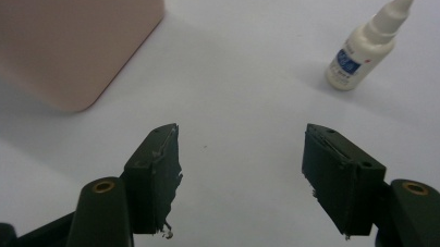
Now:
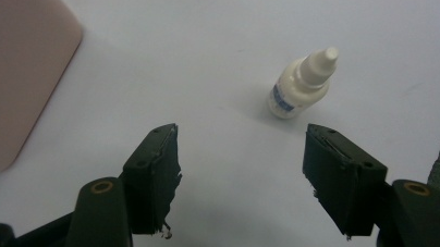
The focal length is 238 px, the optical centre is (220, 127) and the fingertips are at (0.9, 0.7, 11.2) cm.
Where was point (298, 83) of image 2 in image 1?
[370, 33]
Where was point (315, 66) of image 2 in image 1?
[391, 10]
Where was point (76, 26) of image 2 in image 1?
[162, 6]
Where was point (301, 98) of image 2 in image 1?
[371, 50]
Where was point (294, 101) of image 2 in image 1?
[363, 56]
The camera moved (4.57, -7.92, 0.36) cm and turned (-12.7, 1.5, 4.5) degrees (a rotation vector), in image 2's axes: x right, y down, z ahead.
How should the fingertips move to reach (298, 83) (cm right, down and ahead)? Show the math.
Match in image 1: (370, 33)
Lens distortion: small
Corrected for the turn = (370, 33) rotated by (12.7, -1.5, -4.5) degrees = (369, -46)
Disparity in y = -46 - 83 = -129 px
Pixels from centre = -46 - 127 = -173 px
Depth = (focal length * move down - pixels from centre * move ahead) / disparity = (238 * (-7.92) - (-173) * 0.36) / (-129) = (-1884.96 - (-62.28)) / (-129) = -1822.68 / (-129) = 14.1 cm
Right of the camera = (x - centre x) * depth / focal length = (298 - 220) * 14.1 / 238 = 4.6 cm
Down from the camera = (y - centre y) * depth / focal length = (83 - 127) * 14.1 / 238 = -2.6 cm
From the fingertips = (right, down, depth) - fingertips = (4.6, -2.6, 14.1) - (0.9, 0.7, 11.2) = (3.7, -3.3, 2.9) cm
Between the fingers? no
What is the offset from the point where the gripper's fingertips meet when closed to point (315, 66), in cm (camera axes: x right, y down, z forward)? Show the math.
Match in image 1: (391, 10)
Lens distortion: small
Corrected for the turn = (391, 10) rotated by (12.7, -1.5, -4.5) degrees = (395, -77)
Disparity in y = -77 - 66 = -143 px
Pixels from centre = -77 - 127 = -204 px
Depth = (focal length * move down - pixels from centre * move ahead) / disparity = (238 * (-7.92) - (-204) * 0.36) / (-143) = (-1884.96 - (-73.44)) / (-143) = -1811.52 / (-143) = 12.7 cm
Right of the camera = (x - centre x) * depth / focal length = (315 - 220) * 12.7 / 238 = 5.1 cm
Down from the camera = (y - centre y) * depth / focal length = (66 - 127) * 12.7 / 238 = -3.3 cm
From the fingertips = (right, down, depth) - fingertips = (5.1, -3.3, 12.7) - (0.9, 0.7, 11.2) = (4.2, -4.0, 1.5) cm
Between the fingers? no
